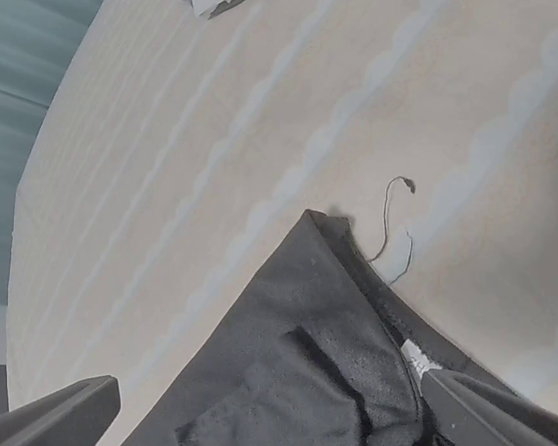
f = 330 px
the point at (x=199, y=396) camera depth:
198 mm
lens-to-point at (x=63, y=398) distance:
67 mm
the point at (x=453, y=1) depth value:
149 mm
est. distance the point at (x=170, y=436) to the point at (x=199, y=396):
49 mm
lens-to-point at (x=170, y=436) distance:
207 mm
camera range to the point at (x=162, y=396):
226 mm
the point at (x=526, y=221) camera range:
117 mm
